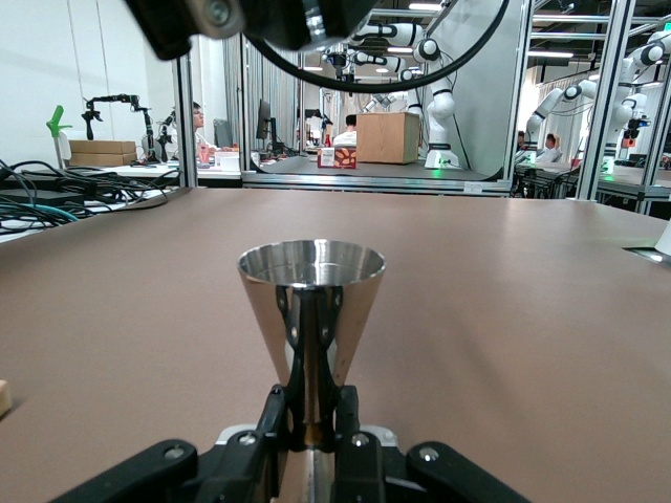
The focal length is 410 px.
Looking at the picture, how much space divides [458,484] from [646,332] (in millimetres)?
351

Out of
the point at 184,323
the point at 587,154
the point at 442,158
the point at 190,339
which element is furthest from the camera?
the point at 442,158

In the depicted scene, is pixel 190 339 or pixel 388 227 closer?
pixel 190 339

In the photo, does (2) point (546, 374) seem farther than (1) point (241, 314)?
No

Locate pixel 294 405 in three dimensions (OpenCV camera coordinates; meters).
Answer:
(-0.014, 0.048, 0.129)

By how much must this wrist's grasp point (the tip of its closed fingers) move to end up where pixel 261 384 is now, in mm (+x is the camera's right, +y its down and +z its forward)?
(-40, 21, 99)

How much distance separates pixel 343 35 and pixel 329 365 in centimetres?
16.5

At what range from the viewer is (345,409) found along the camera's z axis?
0.14 metres

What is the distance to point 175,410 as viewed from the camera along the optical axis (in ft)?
0.77

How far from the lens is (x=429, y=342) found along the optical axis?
0.32 metres

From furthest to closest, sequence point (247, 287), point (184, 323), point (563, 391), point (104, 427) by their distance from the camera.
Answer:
point (184, 323)
point (563, 391)
point (104, 427)
point (247, 287)

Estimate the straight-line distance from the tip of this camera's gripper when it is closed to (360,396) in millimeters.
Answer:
96

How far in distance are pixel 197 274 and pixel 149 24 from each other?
12.47 inches

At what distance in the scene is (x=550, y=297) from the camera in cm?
42.9

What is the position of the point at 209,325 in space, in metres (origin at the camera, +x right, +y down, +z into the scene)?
(-0.110, 0.059, 0.342)

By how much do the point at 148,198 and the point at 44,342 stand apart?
31.30 inches

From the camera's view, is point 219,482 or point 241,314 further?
point 241,314

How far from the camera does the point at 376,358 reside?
298mm

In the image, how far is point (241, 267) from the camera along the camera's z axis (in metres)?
0.13

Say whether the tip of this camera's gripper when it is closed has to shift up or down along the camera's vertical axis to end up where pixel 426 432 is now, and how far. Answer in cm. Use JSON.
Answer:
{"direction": "down", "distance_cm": 3.5}

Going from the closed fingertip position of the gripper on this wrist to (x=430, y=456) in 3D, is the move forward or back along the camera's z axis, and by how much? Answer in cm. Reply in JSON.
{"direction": "back", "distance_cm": 5.7}

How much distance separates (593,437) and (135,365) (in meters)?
0.29

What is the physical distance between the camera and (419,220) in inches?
32.54

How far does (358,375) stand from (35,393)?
0.20 m

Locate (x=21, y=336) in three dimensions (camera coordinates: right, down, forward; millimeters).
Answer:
(-247, 63, 312)

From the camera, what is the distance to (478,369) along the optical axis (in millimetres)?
288

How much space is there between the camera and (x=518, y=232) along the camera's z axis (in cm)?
74.9
